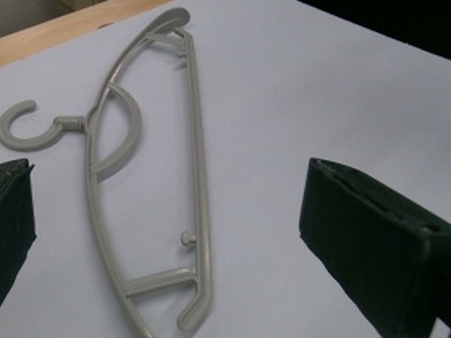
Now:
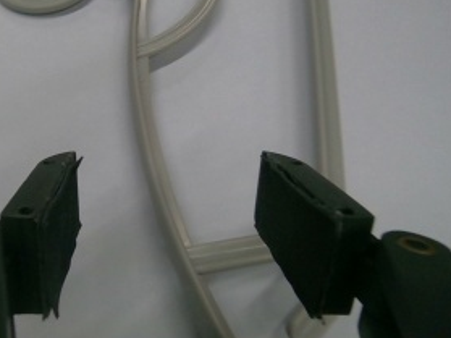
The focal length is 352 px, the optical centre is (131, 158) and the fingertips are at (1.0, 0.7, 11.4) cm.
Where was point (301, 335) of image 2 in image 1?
[183, 323]
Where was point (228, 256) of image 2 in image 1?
[145, 284]
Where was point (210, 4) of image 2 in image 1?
[135, 135]
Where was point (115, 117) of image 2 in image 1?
[78, 212]
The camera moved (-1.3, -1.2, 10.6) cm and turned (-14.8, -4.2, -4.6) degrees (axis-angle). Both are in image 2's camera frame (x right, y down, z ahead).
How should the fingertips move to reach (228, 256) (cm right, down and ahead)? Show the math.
In image 1: (145, 284)
Lens distortion: small
Corrected for the turn = (145, 284) rotated by (14.8, 4.2, 4.6) degrees = (163, 190)
Parallax in y = 190 - 256 = -66 px
Pixels from centre = 190 - 158 = 32 px
Depth = (focal length * move down - pixels from centre * move ahead) / parallax = (352 * (-1.2) - 32 * 10.6) / (-66) = (-422.4 - 339.2) / (-66) = -761.6 / (-66) = 11.5 cm
Right of the camera = (x - centre x) * depth / focal length = (228 - 131) * 11.5 / 352 = 3.2 cm
Down from the camera = (y - centre y) * depth / focal length = (256 - 158) * 11.5 / 352 = 3.2 cm
From the fingertips = (right, down, depth) - fingertips = (3.2, 3.2, 11.5) - (1.0, 0.7, 11.4) = (2.2, 2.5, 0.1) cm
Between the fingers? no
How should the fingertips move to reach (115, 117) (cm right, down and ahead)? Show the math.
In image 1: (78, 212)
Lens distortion: small
Corrected for the turn = (78, 212) rotated by (14.8, 4.2, 4.6) degrees = (104, 117)
Parallax in x = 104 - 115 = -11 px
Pixels from centre = 104 - 131 = -27 px
Depth = (focal length * move right - pixels from centre * move ahead) / parallax = (352 * (-1.3) - (-27) * 10.6) / (-11) = (-457.6 - (-286.2)) / (-11) = -171.4 / (-11) = 15.6 cm
Right of the camera = (x - centre x) * depth / focal length = (115 - 131) * 15.6 / 352 = -0.7 cm
Down from the camera = (y - centre y) * depth / focal length = (117 - 158) * 15.6 / 352 = -1.8 cm
From the fingertips = (right, down, depth) - fingertips = (-0.7, -1.8, 15.6) - (1.0, 0.7, 11.4) = (-1.7, -2.5, 4.2) cm
Between the fingers? no
